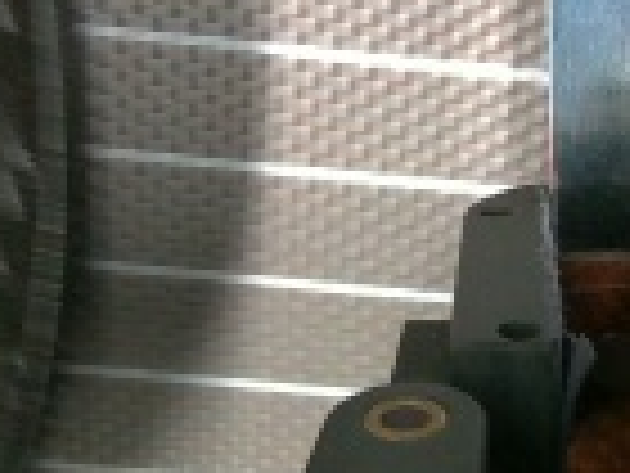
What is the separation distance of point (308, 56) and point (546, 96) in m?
0.03

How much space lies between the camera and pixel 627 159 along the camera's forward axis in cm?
9.1

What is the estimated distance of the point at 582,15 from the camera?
0.09 metres

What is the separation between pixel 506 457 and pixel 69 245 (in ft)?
0.20

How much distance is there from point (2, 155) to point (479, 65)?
1.85 inches

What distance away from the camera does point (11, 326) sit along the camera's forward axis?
0.10 metres

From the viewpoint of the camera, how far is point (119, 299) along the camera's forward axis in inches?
4.69

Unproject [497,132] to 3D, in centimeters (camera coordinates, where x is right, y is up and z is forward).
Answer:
(2.0, 1.1, 10.6)

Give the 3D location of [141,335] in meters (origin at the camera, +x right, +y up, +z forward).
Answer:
(-0.019, -0.012, 0.120)

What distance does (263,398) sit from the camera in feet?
0.39

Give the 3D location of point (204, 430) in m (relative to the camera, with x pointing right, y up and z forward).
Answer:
(-0.012, -0.023, 0.121)

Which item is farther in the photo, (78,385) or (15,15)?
(78,385)

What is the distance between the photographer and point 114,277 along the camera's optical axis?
0.12 m

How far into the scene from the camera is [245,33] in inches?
4.27

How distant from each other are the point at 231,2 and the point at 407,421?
5.2 centimetres

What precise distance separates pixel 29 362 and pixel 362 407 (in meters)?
0.04

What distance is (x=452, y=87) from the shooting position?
0.348ft

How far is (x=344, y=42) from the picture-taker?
107mm

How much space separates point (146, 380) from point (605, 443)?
55mm
